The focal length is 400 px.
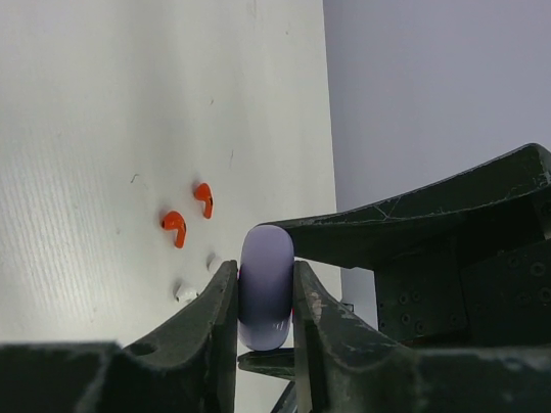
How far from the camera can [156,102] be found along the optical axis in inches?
11.57

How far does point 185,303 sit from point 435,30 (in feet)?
2.049

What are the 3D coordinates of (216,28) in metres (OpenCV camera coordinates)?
(-0.055, -0.166, 0.372)

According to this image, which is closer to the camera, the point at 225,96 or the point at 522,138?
the point at 225,96

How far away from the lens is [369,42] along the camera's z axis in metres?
0.726

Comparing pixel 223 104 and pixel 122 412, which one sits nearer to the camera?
pixel 122 412

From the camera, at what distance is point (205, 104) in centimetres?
35.4

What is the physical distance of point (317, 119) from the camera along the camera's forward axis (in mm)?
654

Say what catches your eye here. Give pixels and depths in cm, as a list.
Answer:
- pale purple round charging case (266, 288): 13.5 cm

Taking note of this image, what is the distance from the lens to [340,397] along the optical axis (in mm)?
47

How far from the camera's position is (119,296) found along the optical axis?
258mm

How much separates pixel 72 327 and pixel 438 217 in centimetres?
20.4

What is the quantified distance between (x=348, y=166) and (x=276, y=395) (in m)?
0.453

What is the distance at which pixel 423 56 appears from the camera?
27.40 inches

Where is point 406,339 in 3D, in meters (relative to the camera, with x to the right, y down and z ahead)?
(0.062, 0.063, 0.187)

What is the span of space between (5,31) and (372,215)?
0.196 m

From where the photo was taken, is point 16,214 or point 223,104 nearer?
point 16,214

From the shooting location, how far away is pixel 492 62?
0.657 meters
